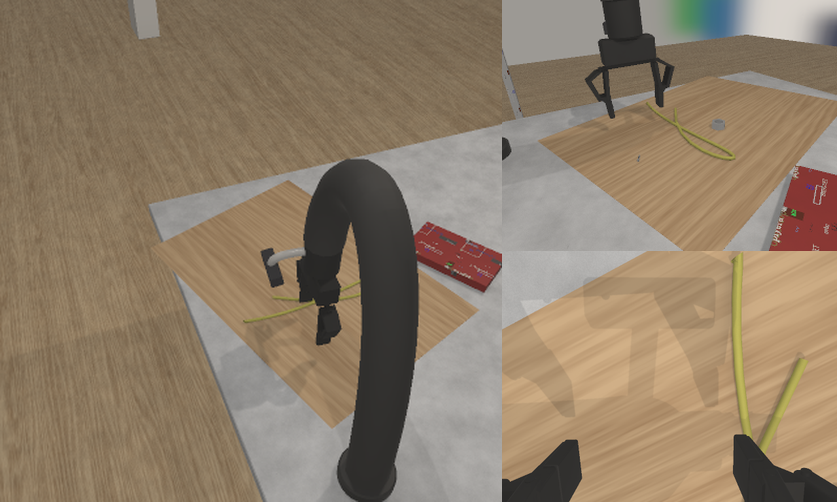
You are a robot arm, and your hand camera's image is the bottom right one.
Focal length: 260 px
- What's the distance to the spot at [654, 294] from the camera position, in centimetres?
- 17.3 centimetres
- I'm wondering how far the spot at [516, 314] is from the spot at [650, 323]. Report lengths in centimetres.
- 9.0 centimetres
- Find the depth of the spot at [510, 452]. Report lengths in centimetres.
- 19.2 centimetres
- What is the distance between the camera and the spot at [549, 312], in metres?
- 0.172 metres
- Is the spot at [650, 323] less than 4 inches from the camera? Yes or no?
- no
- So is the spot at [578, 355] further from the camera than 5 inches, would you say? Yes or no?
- yes
